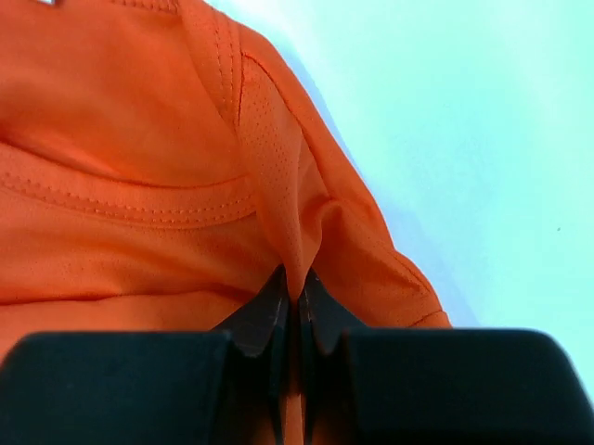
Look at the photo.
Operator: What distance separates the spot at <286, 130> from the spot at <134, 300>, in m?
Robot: 0.090 metres
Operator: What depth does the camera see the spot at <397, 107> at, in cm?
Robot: 13.8 centimetres
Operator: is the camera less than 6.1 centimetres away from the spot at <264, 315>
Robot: No
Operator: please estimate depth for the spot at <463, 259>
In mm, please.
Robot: 162 millimetres
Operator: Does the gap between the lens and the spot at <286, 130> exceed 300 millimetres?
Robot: No
